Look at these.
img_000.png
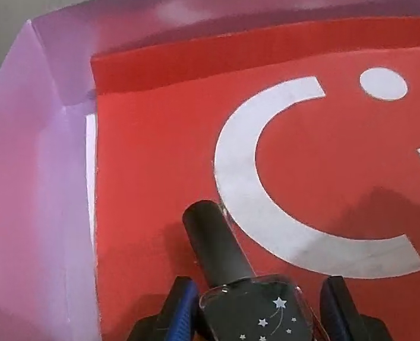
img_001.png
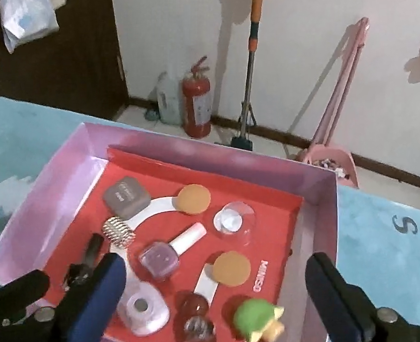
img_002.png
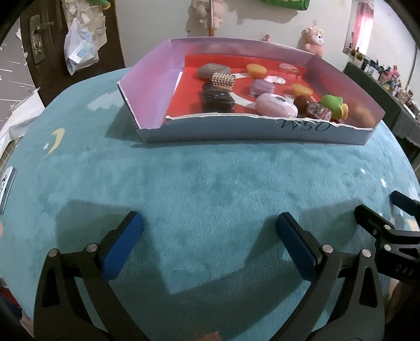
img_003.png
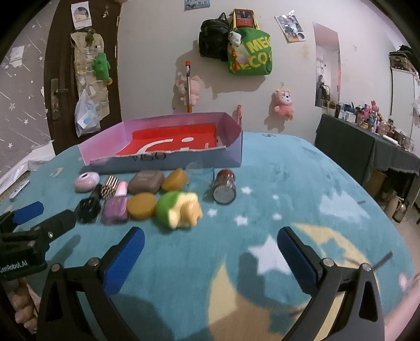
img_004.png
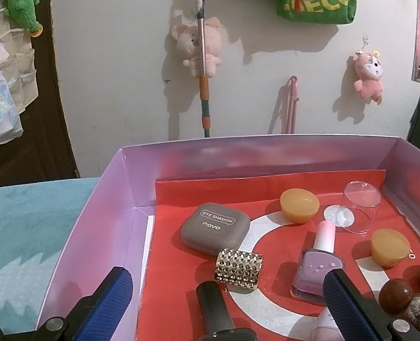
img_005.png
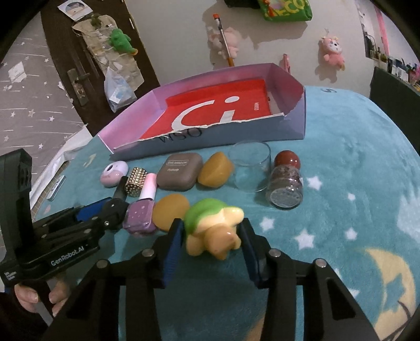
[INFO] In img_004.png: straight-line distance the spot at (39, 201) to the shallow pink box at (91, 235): 19.9 cm
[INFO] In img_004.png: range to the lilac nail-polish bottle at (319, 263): 15.6 cm
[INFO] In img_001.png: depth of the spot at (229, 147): 31.2 cm
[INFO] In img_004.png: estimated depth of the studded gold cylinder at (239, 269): 15.9 cm
